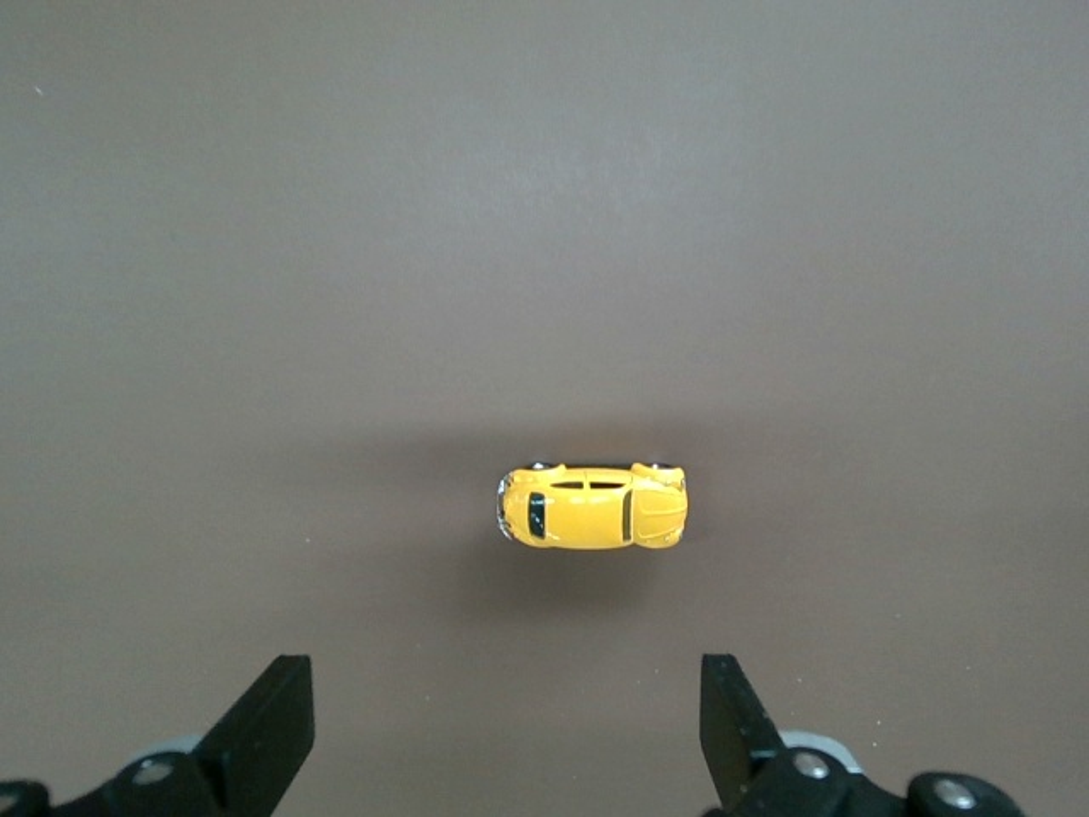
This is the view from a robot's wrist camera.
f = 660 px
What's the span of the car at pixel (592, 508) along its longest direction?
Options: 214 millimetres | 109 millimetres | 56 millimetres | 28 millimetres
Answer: 109 millimetres
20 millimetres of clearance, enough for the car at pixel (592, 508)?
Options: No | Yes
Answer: No
